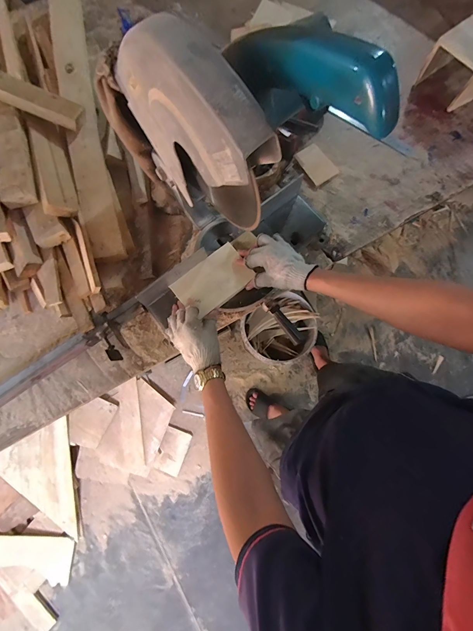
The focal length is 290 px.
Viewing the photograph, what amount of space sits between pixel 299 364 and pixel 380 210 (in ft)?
2.800

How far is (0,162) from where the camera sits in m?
0.598

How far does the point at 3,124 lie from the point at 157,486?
1.398 meters

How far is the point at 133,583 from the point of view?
125.1cm

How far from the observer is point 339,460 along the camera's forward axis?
38.0 centimetres

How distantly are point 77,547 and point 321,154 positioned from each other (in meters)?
1.777

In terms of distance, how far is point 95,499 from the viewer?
1304 millimetres

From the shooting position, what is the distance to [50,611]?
1.233 metres

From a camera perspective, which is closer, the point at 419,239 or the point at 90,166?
the point at 90,166

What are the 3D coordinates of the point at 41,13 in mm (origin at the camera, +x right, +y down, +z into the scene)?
(-569, -879, 836)

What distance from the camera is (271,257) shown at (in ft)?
1.875

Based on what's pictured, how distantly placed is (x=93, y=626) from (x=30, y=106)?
1899 millimetres

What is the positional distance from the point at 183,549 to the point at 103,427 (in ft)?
2.153

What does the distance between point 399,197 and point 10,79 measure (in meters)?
0.939

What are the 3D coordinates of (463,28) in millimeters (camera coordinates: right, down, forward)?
(530, -669, 668)

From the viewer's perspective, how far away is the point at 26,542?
125.4 cm

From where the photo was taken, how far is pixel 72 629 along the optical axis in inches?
48.78

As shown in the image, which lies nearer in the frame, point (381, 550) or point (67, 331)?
point (381, 550)

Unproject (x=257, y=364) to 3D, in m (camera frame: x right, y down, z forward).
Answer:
(0.104, 0.244, 1.418)

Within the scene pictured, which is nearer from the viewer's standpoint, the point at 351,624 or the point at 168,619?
the point at 351,624

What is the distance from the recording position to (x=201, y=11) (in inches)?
35.37

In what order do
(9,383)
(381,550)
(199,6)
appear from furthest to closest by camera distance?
(199,6)
(9,383)
(381,550)

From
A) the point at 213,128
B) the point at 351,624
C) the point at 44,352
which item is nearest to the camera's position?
the point at 351,624
